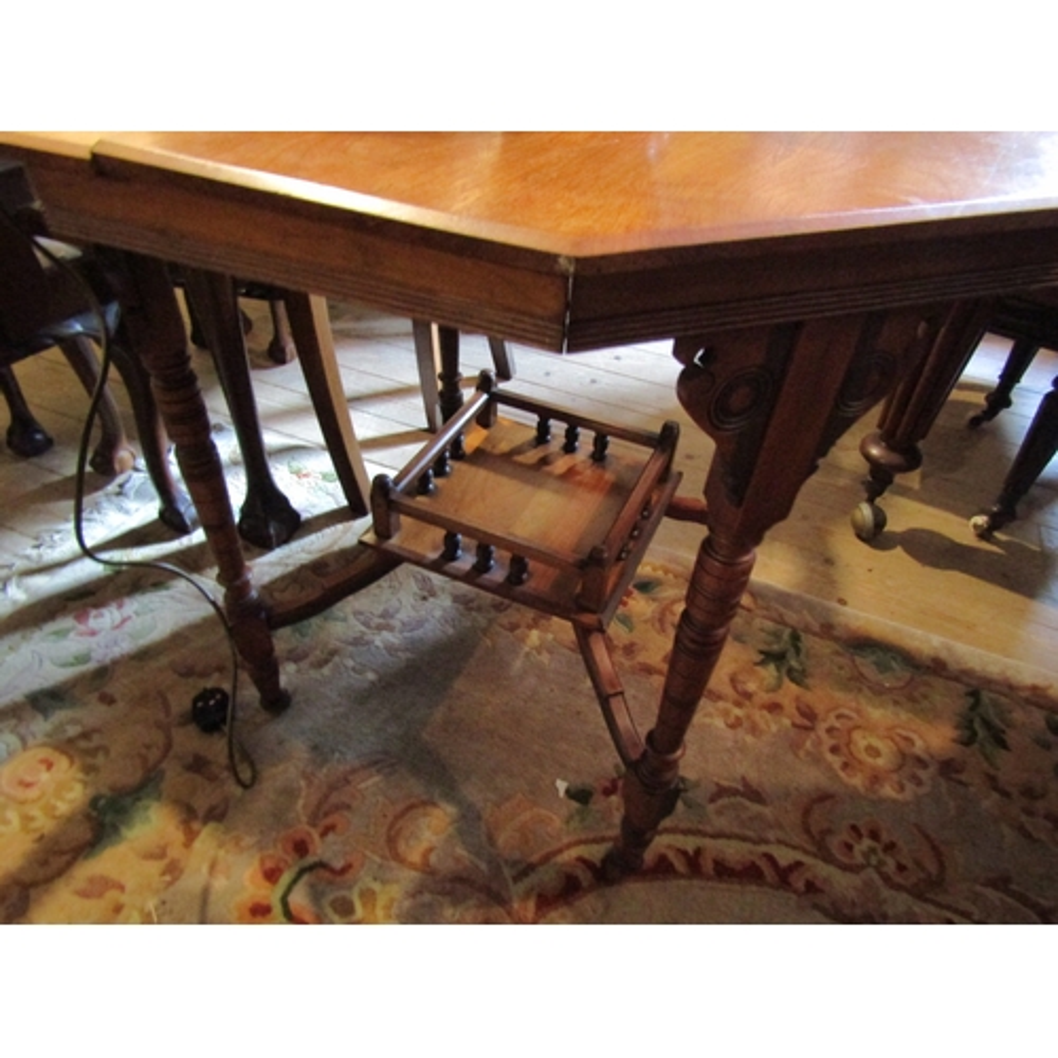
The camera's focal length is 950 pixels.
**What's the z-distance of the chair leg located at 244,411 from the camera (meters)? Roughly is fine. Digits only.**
1.5

